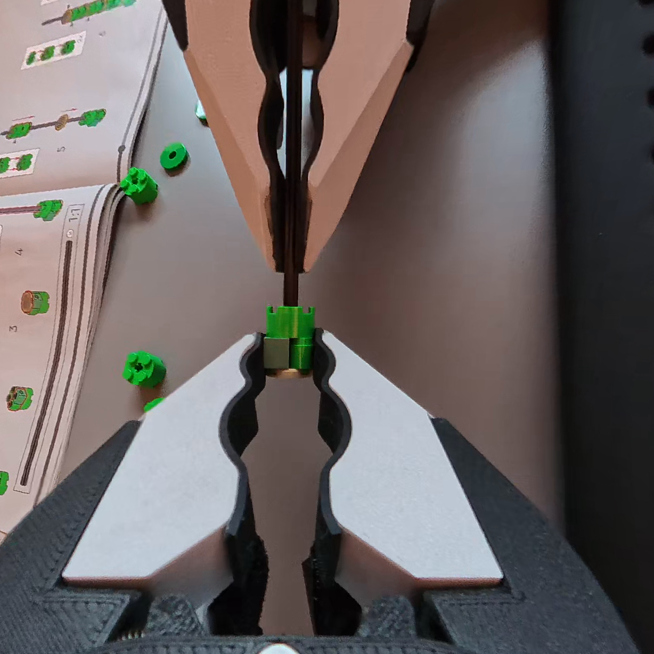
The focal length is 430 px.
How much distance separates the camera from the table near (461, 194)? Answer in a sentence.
Seen from the camera, the table near (461, 194) lies at a depth of 18.9 centimeters.

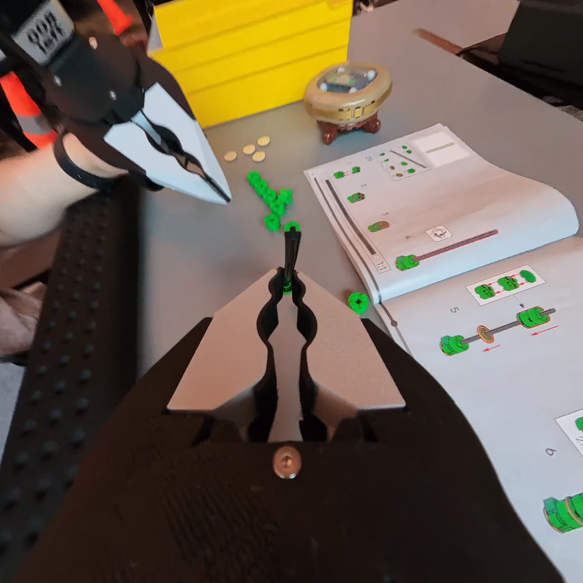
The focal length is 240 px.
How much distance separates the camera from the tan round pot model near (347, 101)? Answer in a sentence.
Seen from the camera, the tan round pot model near (347, 101) lies at a depth of 26.6 centimeters.

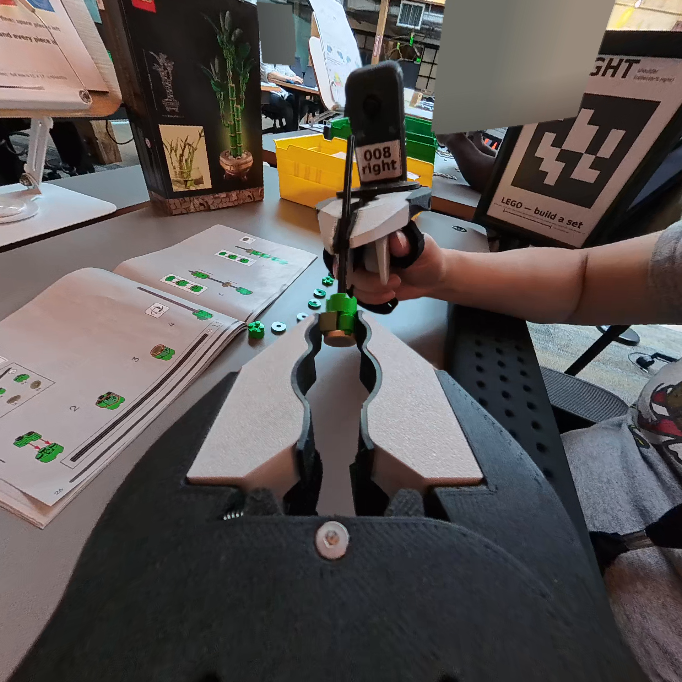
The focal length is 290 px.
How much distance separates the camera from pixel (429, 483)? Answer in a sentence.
Seen from the camera, pixel (429, 483) lies at a depth of 6.3 centimeters.

